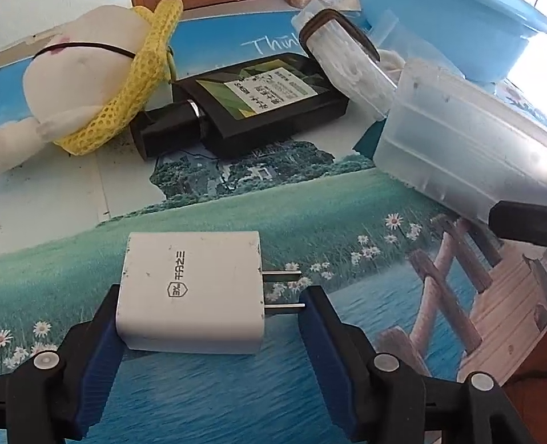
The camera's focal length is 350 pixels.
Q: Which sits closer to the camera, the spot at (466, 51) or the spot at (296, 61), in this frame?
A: The spot at (296, 61).
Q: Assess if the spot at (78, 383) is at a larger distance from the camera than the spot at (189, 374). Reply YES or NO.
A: NO.
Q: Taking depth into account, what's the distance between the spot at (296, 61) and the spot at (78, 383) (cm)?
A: 20.1 centimeters.
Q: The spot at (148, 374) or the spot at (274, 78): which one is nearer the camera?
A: The spot at (148, 374).
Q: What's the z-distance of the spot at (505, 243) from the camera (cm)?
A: 16.8 centimeters.
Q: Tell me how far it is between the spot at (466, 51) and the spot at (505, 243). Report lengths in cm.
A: 18.6 centimeters.
